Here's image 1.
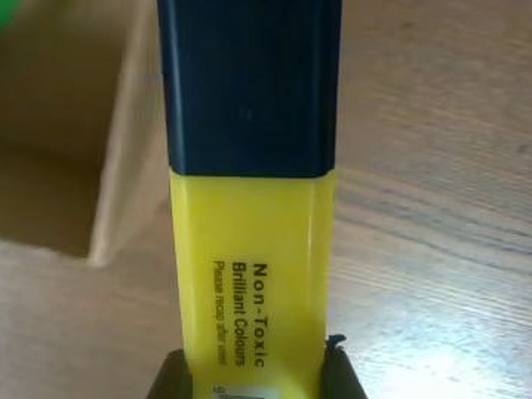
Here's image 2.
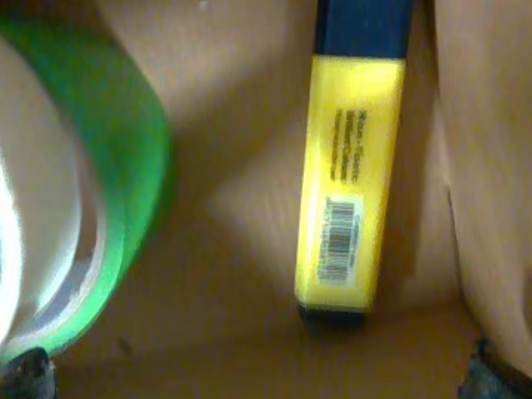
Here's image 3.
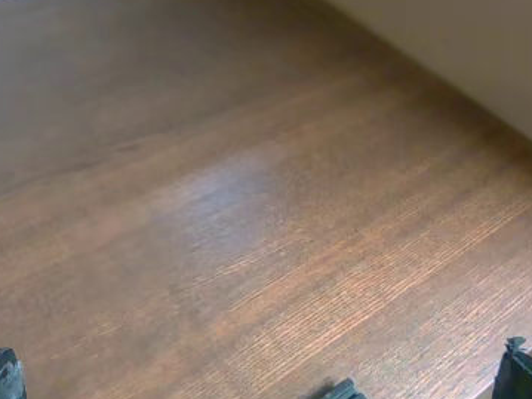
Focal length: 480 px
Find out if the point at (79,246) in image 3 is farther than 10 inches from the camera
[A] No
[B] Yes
[B] Yes

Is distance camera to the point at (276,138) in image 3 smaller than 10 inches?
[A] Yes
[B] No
[B] No

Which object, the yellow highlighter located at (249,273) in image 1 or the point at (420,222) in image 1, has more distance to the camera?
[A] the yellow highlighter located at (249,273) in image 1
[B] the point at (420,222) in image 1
[B] the point at (420,222) in image 1

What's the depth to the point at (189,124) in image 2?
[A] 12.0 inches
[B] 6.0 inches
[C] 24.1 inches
[B] 6.0 inches

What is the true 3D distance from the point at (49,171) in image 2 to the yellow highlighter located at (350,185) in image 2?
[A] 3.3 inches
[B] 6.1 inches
[A] 3.3 inches

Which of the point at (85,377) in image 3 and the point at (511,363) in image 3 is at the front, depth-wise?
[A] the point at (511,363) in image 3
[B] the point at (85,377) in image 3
[A] the point at (511,363) in image 3

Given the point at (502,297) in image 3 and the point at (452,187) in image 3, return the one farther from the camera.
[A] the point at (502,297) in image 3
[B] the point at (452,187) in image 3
[B] the point at (452,187) in image 3

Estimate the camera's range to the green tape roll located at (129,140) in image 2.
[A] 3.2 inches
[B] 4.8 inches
[B] 4.8 inches

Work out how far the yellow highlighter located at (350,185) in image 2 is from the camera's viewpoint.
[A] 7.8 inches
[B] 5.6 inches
[B] 5.6 inches

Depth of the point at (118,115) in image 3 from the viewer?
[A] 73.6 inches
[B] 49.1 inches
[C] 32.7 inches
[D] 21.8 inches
[D] 21.8 inches

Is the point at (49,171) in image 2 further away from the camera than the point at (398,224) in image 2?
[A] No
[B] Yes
[A] No

